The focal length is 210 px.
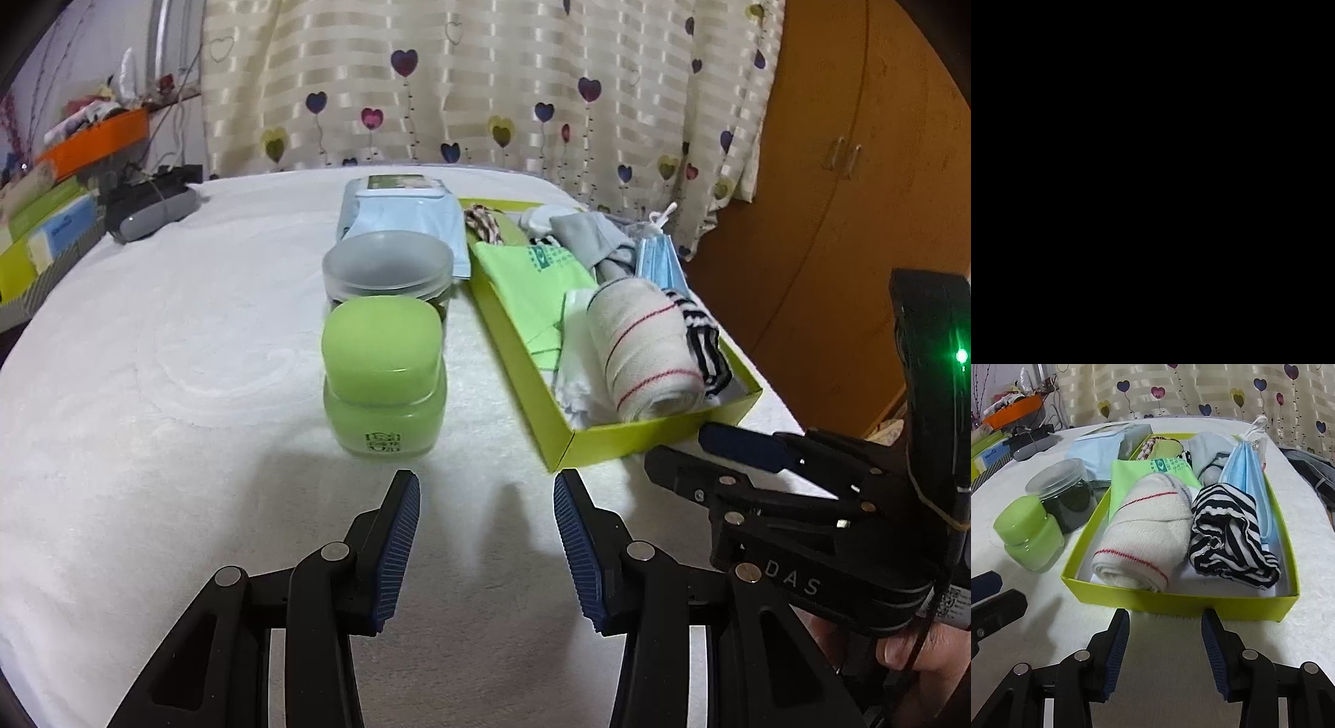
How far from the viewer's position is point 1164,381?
586 millimetres

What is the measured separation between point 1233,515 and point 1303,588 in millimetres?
87

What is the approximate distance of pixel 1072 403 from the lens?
58.5 centimetres

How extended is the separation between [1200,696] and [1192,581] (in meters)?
0.082

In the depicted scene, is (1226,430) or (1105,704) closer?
(1105,704)

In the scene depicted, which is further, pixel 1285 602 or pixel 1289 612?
pixel 1289 612

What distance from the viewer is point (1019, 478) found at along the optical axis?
1.277ft

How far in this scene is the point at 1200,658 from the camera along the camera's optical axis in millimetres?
114

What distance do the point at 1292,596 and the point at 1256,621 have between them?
33 mm

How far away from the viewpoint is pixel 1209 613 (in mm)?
107

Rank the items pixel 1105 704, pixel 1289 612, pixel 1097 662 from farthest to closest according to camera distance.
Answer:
pixel 1289 612 > pixel 1105 704 > pixel 1097 662

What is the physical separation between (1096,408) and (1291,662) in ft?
2.798

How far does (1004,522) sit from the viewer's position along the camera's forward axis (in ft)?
0.497

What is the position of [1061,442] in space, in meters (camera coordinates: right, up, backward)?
(-0.264, 0.302, -0.518)

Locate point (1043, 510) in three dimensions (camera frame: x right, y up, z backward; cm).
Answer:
(-9.7, 3.3, -16.8)

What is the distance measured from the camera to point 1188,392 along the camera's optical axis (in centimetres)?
59.2

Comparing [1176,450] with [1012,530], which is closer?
[1012,530]

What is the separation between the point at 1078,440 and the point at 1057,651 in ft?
0.814

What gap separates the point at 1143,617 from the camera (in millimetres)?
139

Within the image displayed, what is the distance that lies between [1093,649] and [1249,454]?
171 mm

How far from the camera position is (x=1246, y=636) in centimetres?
11.7

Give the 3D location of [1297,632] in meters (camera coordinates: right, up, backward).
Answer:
(0.098, -0.057, -0.110)

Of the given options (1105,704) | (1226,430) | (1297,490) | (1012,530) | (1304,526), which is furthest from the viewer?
(1226,430)
